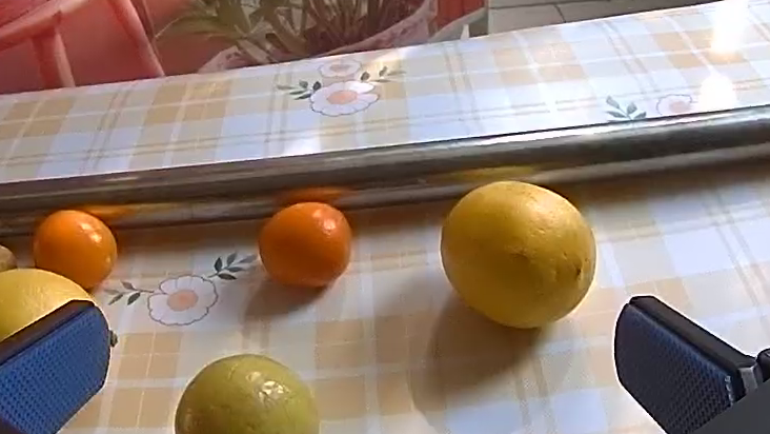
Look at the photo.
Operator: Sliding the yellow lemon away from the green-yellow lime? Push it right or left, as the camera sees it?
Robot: right
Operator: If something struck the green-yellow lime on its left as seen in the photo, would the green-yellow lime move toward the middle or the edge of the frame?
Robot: the middle
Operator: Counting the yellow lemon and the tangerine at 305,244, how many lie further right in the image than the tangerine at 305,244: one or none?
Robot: one
